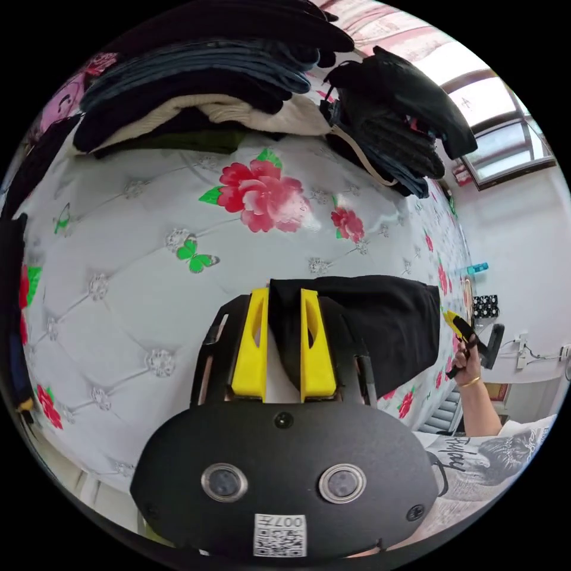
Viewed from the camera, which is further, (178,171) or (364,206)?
(364,206)

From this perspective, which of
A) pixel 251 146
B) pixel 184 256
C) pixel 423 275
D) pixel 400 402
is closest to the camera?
pixel 184 256

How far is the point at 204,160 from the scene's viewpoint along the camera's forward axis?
198 mm

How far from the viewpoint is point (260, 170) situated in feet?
0.778

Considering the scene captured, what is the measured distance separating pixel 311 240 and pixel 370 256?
146mm

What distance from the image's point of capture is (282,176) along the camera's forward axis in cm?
25.5

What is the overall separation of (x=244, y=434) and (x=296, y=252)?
0.754 feet

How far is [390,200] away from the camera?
0.414 metres

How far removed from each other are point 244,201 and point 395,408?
0.553 metres

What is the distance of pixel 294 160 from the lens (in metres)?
0.271

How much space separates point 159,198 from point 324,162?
0.338 m

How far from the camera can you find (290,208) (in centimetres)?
25.1

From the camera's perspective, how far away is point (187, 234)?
182 mm

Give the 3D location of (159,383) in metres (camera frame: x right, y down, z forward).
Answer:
(-0.153, 0.109, 0.146)

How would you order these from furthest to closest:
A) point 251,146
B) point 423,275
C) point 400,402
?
1. point 423,275
2. point 400,402
3. point 251,146

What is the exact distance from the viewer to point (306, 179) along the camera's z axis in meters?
0.276

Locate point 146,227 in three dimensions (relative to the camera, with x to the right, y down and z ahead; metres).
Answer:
(-0.181, -0.081, 0.159)

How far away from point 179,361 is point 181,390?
0.037 m

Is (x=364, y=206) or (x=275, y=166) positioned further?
(x=364, y=206)

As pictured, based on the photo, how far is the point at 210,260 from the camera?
19.3 cm

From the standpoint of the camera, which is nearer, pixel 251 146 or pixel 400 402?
pixel 251 146

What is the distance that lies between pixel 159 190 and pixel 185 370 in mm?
242

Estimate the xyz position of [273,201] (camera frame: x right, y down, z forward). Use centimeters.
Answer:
(-2.2, -13.9, 24.0)
